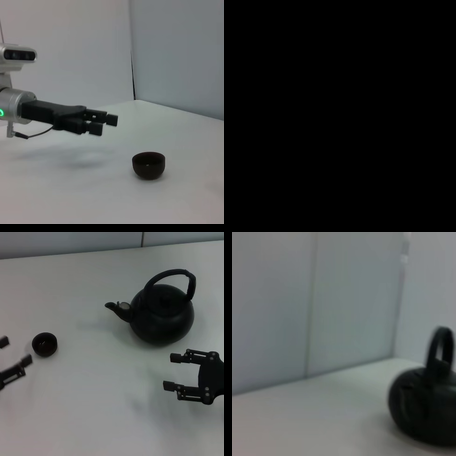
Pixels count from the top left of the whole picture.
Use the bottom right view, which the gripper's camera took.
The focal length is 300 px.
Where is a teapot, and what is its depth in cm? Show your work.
Pixel: (433, 412)
Edges: (432, 336), (432, 444)
Size in the image = 444 − 336 = 108 px
True size ≈ 14.7 cm
Distance = focal length × true size ÷ size in the image = 300 × 14.7 ÷ 108 = 40.8 cm
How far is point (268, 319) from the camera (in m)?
0.55
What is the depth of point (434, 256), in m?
0.85
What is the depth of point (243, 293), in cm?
49.8
